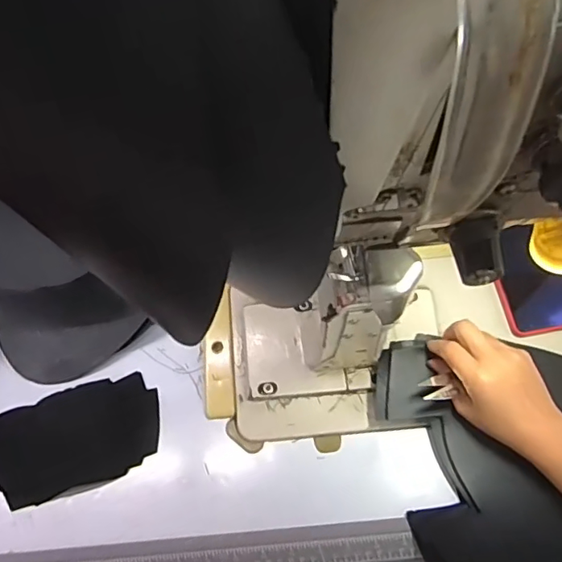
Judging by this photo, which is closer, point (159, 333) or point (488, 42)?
point (488, 42)

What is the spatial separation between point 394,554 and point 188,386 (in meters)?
0.253

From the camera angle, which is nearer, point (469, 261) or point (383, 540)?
point (469, 261)

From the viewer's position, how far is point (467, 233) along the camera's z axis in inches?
9.42

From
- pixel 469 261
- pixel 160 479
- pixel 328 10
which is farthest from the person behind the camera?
pixel 160 479

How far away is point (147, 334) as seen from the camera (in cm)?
57.6

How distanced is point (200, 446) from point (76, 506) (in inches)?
4.96

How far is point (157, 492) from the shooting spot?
19.18 inches

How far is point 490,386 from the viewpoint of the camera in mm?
443

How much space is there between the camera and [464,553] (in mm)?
446

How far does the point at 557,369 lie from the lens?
0.516m

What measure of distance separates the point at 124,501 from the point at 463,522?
1.008 feet

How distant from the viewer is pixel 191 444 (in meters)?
0.510

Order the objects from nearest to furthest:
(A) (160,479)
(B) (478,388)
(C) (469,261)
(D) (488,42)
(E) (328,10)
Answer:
(D) (488,42) < (E) (328,10) < (C) (469,261) < (B) (478,388) < (A) (160,479)

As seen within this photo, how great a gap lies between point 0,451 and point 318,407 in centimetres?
31.0

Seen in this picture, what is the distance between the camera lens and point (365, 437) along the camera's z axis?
19.81 inches

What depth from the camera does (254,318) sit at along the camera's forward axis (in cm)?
55.6

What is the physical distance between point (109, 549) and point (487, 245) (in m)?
0.422

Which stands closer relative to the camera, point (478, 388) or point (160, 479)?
point (478, 388)

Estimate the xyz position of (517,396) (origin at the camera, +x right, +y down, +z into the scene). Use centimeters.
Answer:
(19.9, 9.7, 44.1)

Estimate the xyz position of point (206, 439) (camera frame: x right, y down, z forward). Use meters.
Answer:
(-0.073, 0.155, 0.512)

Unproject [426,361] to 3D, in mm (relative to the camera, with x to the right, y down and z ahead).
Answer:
(141, 78, 511)

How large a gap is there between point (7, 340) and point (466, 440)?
1.576 ft
